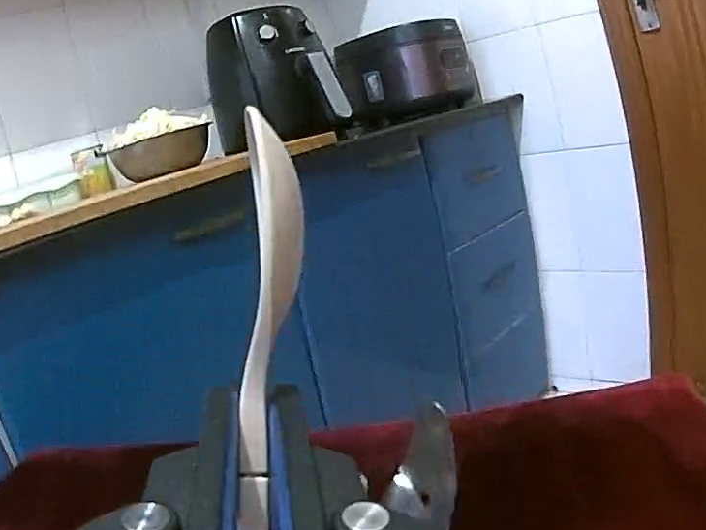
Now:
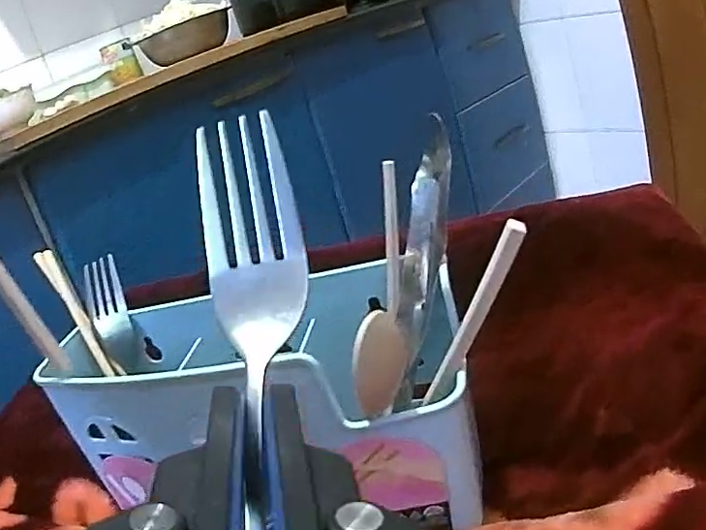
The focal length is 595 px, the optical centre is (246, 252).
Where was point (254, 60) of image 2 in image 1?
[230, 187]
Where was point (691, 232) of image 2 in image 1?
out of view
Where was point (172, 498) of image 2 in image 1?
on the gripper
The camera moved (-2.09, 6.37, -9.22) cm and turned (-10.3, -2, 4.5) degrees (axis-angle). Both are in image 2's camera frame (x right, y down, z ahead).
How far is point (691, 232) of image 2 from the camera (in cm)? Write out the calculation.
Match in image 1: out of view, so can't triangulate
Depth ≈ 34.0 cm
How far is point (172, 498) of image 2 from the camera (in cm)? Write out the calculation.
Match in image 1: it moves with the camera, so can't triangulate
Depth ≈ 8.8 cm
